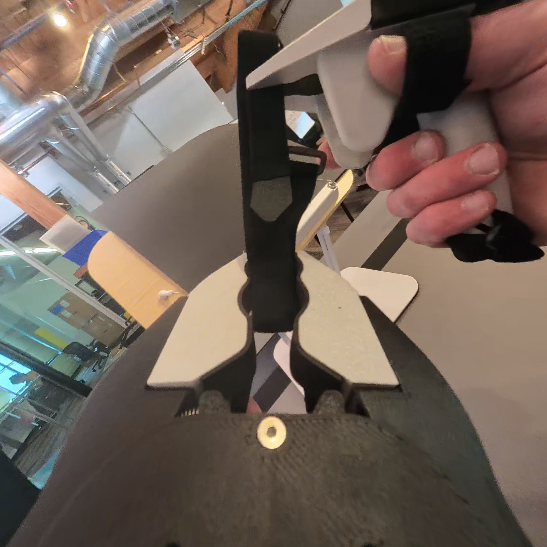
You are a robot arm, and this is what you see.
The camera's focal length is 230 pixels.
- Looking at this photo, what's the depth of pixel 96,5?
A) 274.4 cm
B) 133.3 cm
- A) 274.4 cm
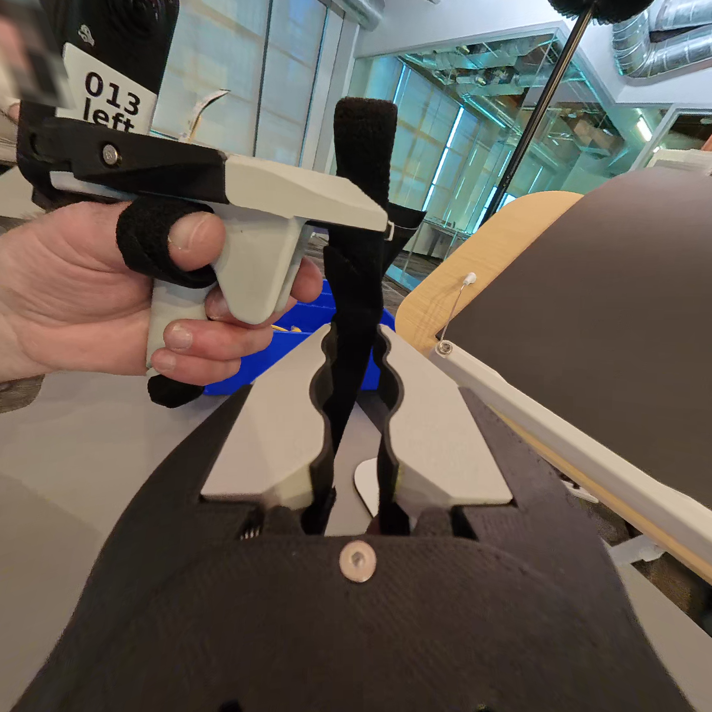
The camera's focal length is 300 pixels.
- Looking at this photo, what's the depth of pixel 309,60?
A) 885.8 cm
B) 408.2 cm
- B) 408.2 cm
